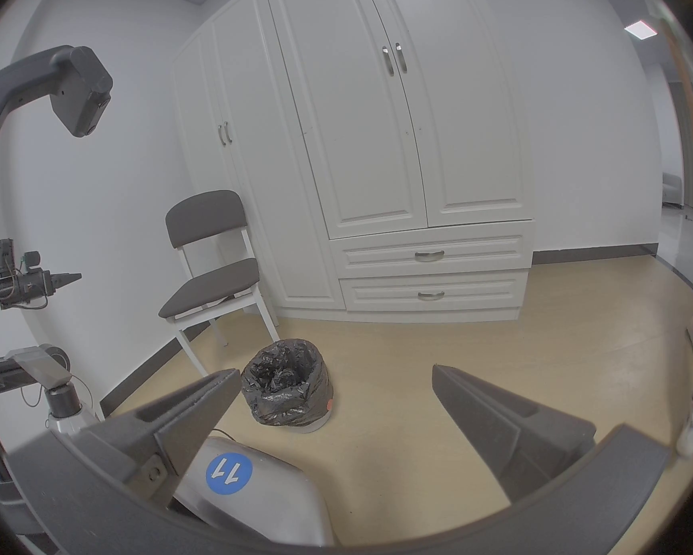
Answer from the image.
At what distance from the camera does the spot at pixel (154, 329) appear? 0.906 meters
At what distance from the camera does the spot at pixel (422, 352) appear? 0.783 meters
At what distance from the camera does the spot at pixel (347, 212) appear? 0.789 meters
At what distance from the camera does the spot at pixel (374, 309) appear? 0.969 meters
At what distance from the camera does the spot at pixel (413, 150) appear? 0.612 meters
